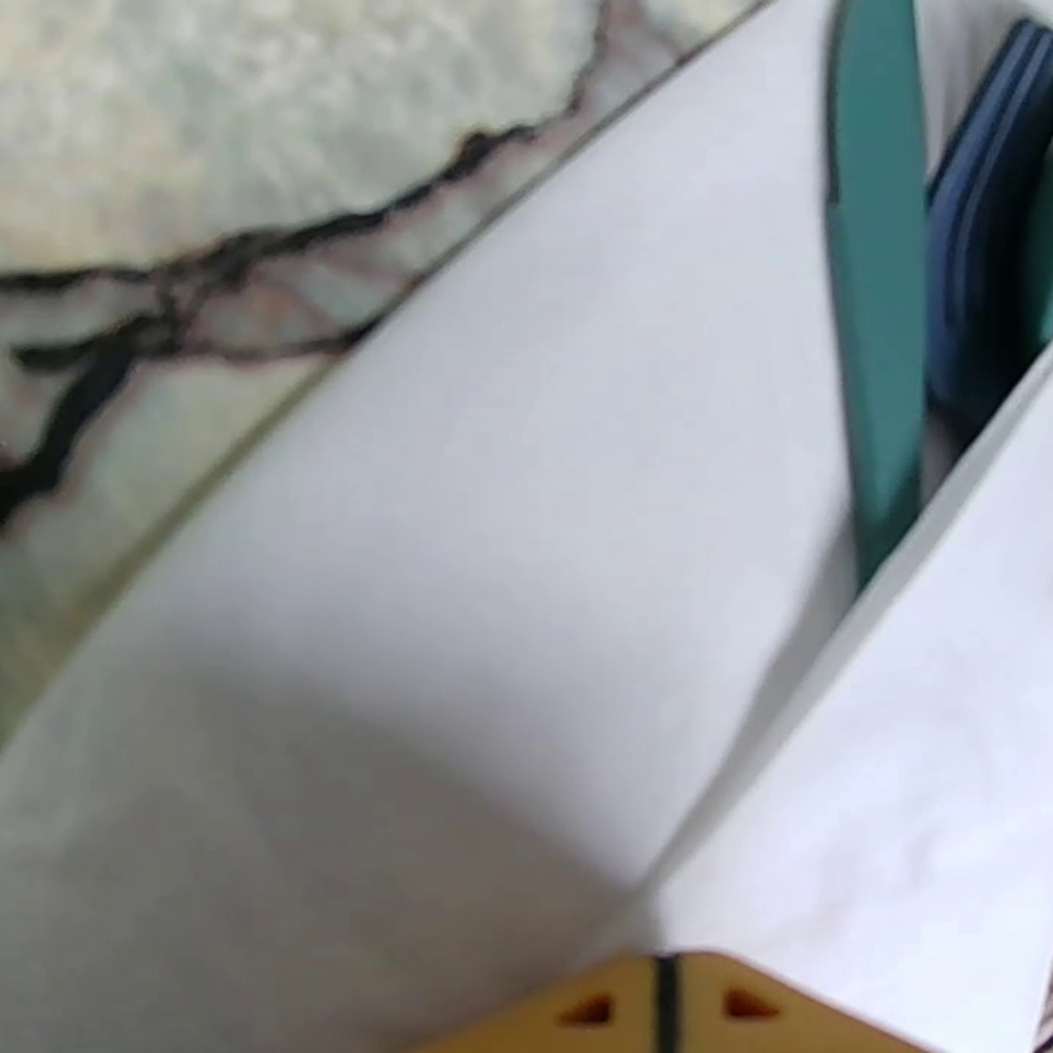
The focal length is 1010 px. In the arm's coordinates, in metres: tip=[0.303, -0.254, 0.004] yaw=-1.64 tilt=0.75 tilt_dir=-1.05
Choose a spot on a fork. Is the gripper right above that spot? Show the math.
Fork: at (995, 211)
Where the gripper would land: (617, 957)
Error right in the picture ≈ 0.050 m
Error up in the picture ≈ 0.078 m
Picture right, in the arm's axes = (cos(yaw), sin(yaw)) = (cos(-1.64), sin(-1.64)) = (-0.069, -0.998)
Picture up, in the arm's axes = (-sin(yaw), cos(yaw)) = (0.998, -0.069)
Move = error right × picture right + error up × picture up = 0.050 × (-0.069, -0.998) + 0.078 × (0.998, -0.069) = (0.074, -0.055) m
Target = tip + move = (0.303, -0.254) + (0.074, -0.055) = (0.377, -0.309) m
Length of the move = √(0.074² + (-0.055)²) = 0.092 m
Lined up (within 0.02 m)? 0.092 ≥ 0.02, so no
